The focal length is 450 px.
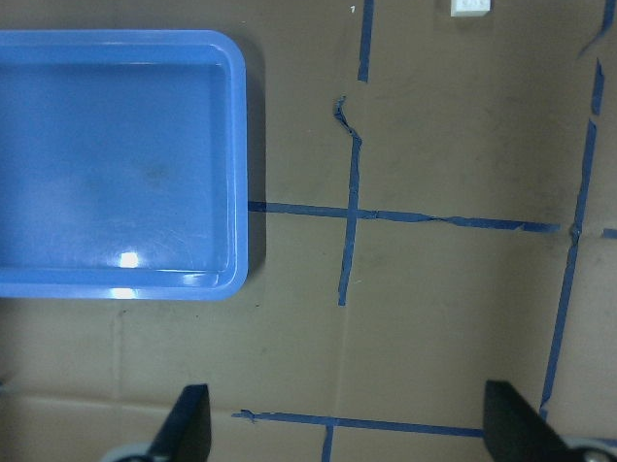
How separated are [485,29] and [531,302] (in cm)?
28.9

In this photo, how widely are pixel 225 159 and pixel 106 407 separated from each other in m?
0.318

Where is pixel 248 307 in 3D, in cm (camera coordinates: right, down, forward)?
(-6.6, 8.4, 49.5)

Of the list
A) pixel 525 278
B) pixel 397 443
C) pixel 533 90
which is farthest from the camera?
pixel 397 443

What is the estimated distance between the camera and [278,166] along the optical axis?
1.537 ft

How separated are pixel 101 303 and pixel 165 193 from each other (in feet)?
0.474

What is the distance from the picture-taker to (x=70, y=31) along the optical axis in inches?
16.80

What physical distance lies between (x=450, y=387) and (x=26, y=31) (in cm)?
56.8

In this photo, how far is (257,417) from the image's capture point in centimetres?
51.6

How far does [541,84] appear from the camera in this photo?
447mm

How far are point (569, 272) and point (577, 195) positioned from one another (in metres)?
0.083

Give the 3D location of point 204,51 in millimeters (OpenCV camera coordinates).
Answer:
(-100, -172, 431)

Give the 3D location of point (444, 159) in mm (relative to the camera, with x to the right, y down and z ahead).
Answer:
(141, -74, 462)

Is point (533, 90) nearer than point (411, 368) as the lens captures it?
Yes

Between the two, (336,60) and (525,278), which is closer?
(336,60)

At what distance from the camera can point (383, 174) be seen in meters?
0.467

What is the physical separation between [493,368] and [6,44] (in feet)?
1.964

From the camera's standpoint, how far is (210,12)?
17.56 inches

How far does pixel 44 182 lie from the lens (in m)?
0.480

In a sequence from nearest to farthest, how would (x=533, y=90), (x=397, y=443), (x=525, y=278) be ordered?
(x=533, y=90), (x=525, y=278), (x=397, y=443)

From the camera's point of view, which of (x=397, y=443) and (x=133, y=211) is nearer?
(x=133, y=211)

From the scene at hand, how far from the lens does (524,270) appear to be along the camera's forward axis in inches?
18.85

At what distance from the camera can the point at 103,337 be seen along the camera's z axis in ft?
1.663
